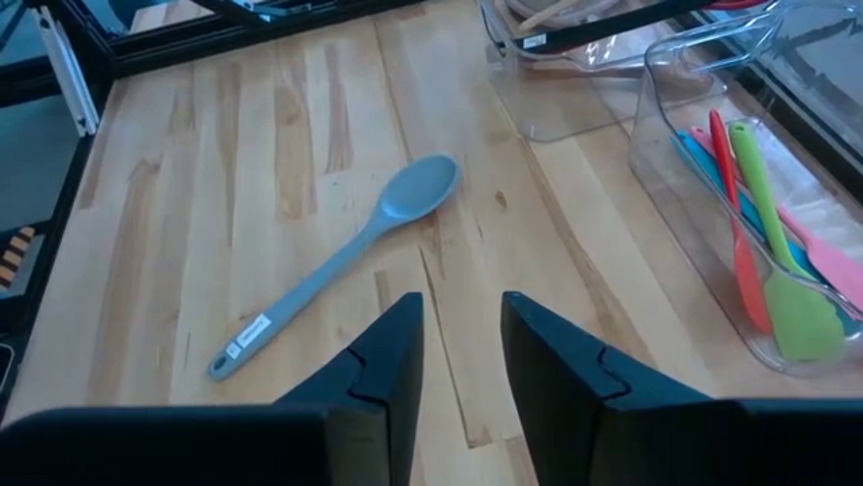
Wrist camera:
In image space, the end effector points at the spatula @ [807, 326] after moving down.
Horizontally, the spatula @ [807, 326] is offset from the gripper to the right.
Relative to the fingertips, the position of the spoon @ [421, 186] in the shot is higher.
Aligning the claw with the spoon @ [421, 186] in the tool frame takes 0.02 m left and 0.04 m down.
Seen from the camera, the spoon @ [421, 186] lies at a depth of 0.41 m.
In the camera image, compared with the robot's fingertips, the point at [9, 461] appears lower.
